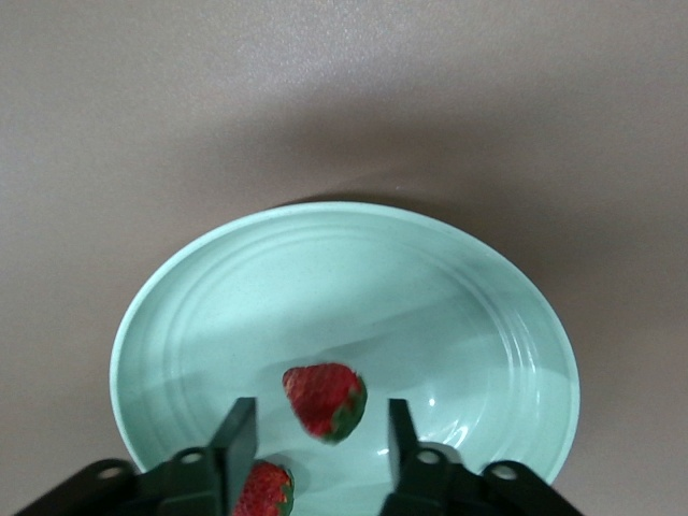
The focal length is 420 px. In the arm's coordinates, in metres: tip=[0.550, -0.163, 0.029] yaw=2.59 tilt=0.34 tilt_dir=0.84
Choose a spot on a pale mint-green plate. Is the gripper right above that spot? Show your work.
Pale mint-green plate: at (383, 290)
Where the gripper would land: (321, 420)
Offset right in the image ≈ 0.024 m
Offset up in the image ≈ 0.041 m
Image right, in the arm's axes = (cos(yaw), sin(yaw)) = (cos(2.59), sin(2.59)) = (-0.852, 0.524)
Image up, in the arm's axes = (-sin(yaw), cos(yaw)) = (-0.524, -0.852)
Move = offset right × image right + offset up × image up = 0.024 × (-0.852, 0.524) + 0.041 × (-0.524, -0.852) = (-0.042, -0.022) m
Goal = tip + move = (0.550, -0.163) + (-0.042, -0.022) = (0.508, -0.185) m
Distance to move = √((-0.042)² + (-0.022)²) = 0.047 m
Lined up (within 0.02 m)? 0.047 ≥ 0.02, so no
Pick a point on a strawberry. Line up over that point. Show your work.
Strawberry: at (326, 392)
Where the gripper would land: (321, 420)
Offset right in the image ≈ 0.002 m
Offset up in the image ≈ 0.010 m
Image right, in the arm's axes = (cos(yaw), sin(yaw)) = (cos(2.59), sin(2.59)) = (-0.852, 0.524)
Image up, in the arm's axes = (-sin(yaw), cos(yaw)) = (-0.524, -0.852)
Move = offset right × image right + offset up × image up = 0.002 × (-0.852, 0.524) + 0.010 × (-0.524, -0.852) = (-0.007, -0.007) m
Goal = tip + move = (0.550, -0.163) + (-0.007, -0.007) = (0.543, -0.170) m
Distance to move = √((-0.007)² + (-0.007)²) = 0.010 m
Lined up already (within 0.02 m)? 0.010 < 0.02, so yes
